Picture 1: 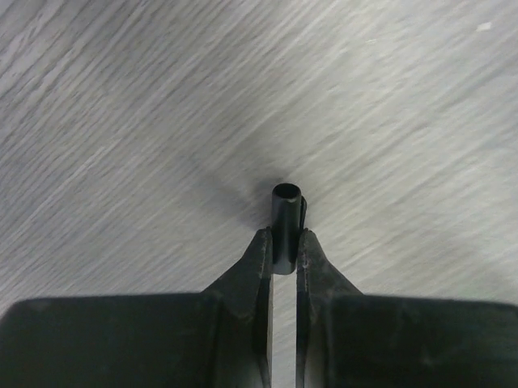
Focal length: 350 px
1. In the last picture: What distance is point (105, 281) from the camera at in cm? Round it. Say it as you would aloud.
Seventeen centimetres
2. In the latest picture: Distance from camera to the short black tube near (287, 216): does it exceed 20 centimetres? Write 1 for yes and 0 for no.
0
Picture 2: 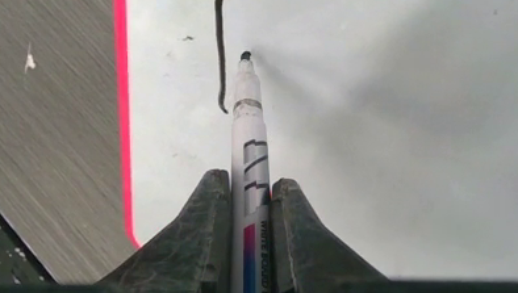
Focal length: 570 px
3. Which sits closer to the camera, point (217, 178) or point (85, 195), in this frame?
Point (217, 178)
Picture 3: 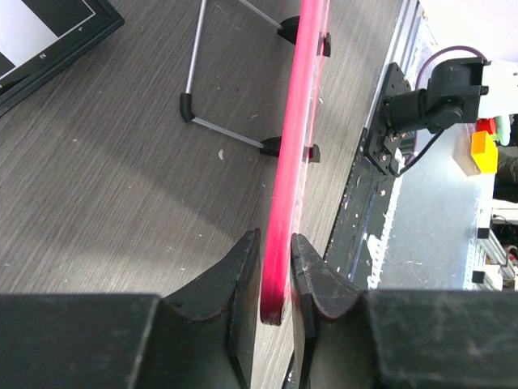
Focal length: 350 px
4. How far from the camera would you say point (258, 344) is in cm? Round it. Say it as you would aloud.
Thirty-seven centimetres
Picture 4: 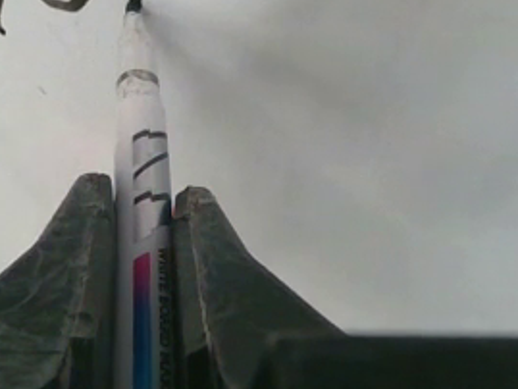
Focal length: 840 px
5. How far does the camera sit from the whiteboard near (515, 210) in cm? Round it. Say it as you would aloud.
Eighteen centimetres
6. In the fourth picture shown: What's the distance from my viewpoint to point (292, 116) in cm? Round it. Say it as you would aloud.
Nineteen centimetres
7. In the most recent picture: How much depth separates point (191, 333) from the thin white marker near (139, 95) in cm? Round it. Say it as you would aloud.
Six centimetres
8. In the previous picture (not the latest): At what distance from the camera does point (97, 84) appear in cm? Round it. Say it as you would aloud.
Twenty-eight centimetres
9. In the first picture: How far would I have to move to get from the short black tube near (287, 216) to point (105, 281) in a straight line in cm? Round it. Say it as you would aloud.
Ten centimetres
